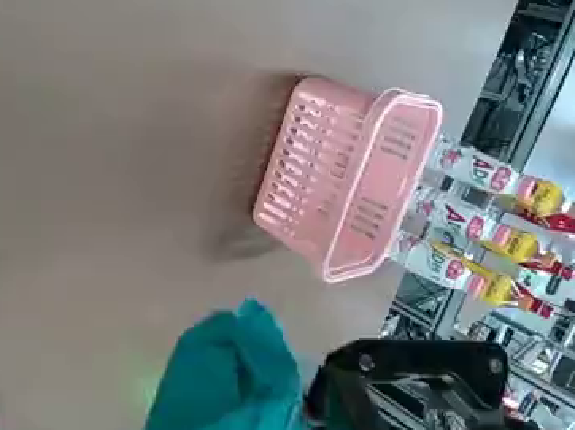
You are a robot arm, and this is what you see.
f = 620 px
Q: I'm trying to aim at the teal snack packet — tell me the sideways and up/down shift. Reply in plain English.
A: About 0.7 inches to the right and 1.2 inches down.
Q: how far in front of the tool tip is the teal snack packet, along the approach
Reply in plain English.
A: About 1.6 inches along the axis.
